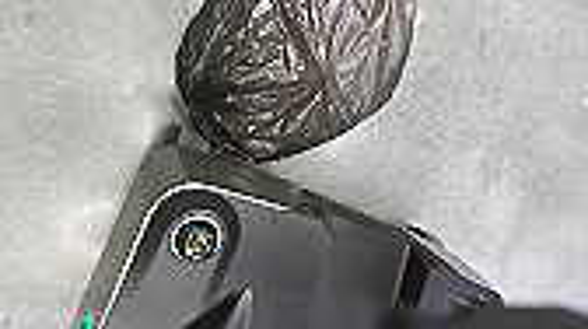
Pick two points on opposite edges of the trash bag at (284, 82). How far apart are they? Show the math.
True span ≈ 34.3 cm
Edges: (176, 82), (397, 82)
Span in pixels = 397 - 176 = 221 px
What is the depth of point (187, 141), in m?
0.487
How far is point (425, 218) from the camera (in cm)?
87.4
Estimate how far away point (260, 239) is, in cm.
37.7
